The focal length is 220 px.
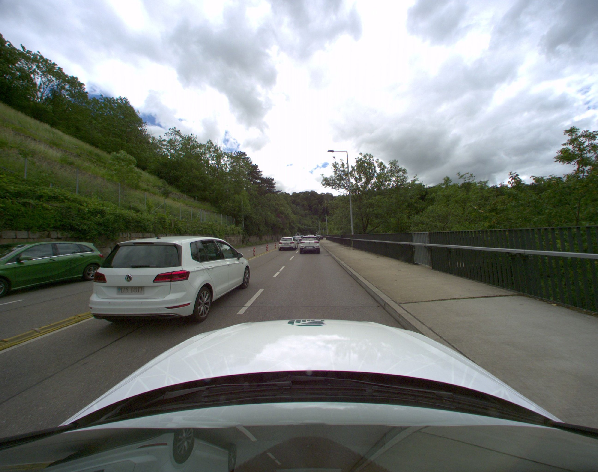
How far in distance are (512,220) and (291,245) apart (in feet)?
56.3

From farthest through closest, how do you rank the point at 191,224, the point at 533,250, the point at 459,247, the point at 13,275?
1. the point at 191,224
2. the point at 13,275
3. the point at 459,247
4. the point at 533,250

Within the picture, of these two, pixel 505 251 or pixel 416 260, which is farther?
pixel 416 260

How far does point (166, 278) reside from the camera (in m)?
3.19

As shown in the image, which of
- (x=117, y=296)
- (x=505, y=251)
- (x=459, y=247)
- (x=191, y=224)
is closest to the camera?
(x=117, y=296)

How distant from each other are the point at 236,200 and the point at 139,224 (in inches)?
1073

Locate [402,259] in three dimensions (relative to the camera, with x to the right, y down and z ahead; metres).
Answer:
(4.63, 1.13, 10.45)

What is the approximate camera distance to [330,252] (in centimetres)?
1885

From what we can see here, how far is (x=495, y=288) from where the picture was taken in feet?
16.3

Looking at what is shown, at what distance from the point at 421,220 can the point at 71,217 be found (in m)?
19.7

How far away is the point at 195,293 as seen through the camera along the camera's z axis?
12.6 feet

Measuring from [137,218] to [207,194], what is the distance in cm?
2741

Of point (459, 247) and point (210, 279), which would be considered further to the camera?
point (459, 247)

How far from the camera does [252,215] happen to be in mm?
41586

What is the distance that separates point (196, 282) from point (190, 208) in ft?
91.4

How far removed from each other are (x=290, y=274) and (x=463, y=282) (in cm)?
592

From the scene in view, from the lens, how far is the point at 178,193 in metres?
37.4

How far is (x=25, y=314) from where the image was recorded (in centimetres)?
482

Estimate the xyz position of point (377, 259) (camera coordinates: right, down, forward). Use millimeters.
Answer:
(3868, 1270, 11587)

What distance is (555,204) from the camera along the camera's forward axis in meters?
5.70

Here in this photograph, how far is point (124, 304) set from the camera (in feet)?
9.38

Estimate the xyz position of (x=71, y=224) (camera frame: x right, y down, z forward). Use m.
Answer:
(-11.25, -0.48, 10.87)

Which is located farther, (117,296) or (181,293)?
(181,293)
